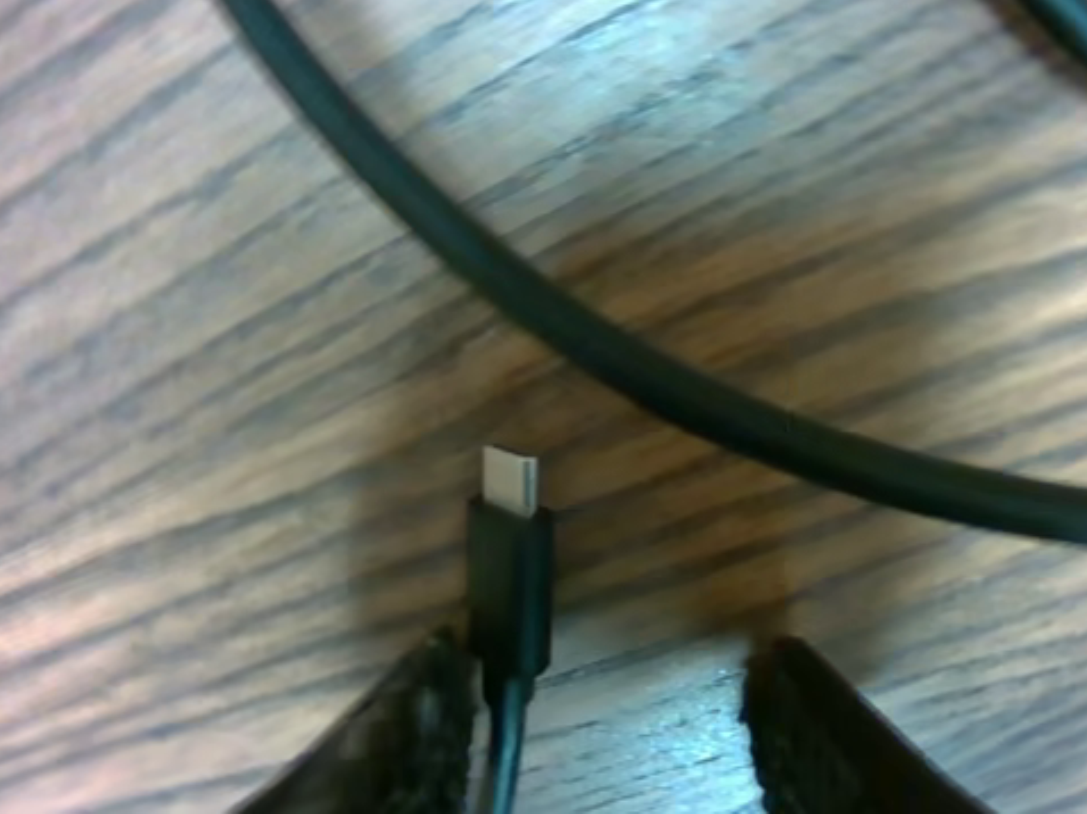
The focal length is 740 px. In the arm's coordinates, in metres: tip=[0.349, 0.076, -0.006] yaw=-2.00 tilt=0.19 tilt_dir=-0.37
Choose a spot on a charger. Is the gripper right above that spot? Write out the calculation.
Charger: pixel (512, 553)
Spot straight below the gripper: (631, 659)
Gap right in the picture ≈ -0.014 m
Gap up in the picture ≈ 0.018 m
Picture right, in the arm's axes = (cos(yaw), sin(yaw)) = (cos(-2.00), sin(-2.00)) = (-0.416, -0.909)
Picture up, in the arm's axes = (-sin(yaw), cos(yaw)) = (0.909, -0.416)
Move = gap right × picture right + gap up × picture up = -0.014 × (-0.416, -0.909) + 0.018 × (0.909, -0.416) = (0.022, 0.005) m
Target = tip + move = (0.349, 0.076) + (0.022, 0.005) = (0.371, 0.081) m
Distance to move = √(0.022² + 0.005²) = 0.023 m
Lined up (within 0.02 m)? 0.023 ≥ 0.02, so no
